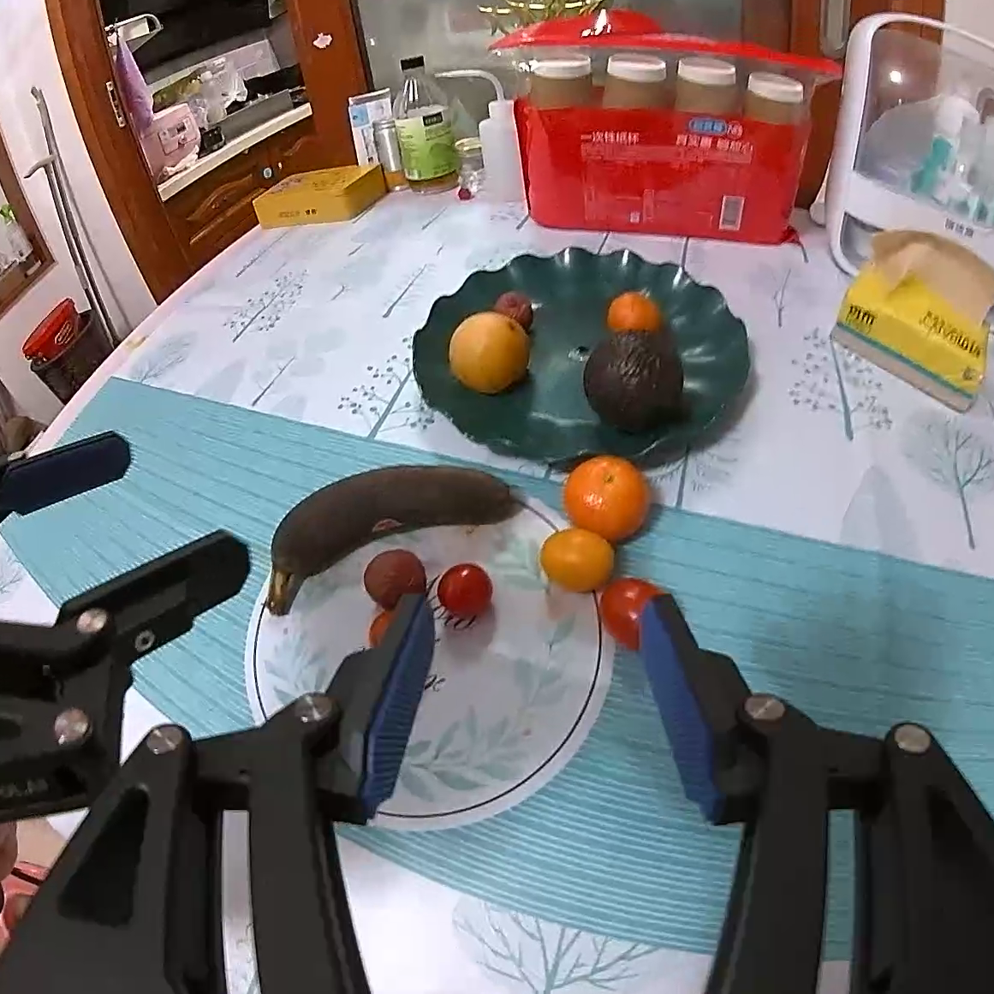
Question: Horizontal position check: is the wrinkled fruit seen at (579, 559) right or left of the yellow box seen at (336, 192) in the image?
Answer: right

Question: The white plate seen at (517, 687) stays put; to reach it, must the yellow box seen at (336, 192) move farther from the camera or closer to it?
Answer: closer

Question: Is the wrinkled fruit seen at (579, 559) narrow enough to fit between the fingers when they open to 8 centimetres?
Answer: Yes

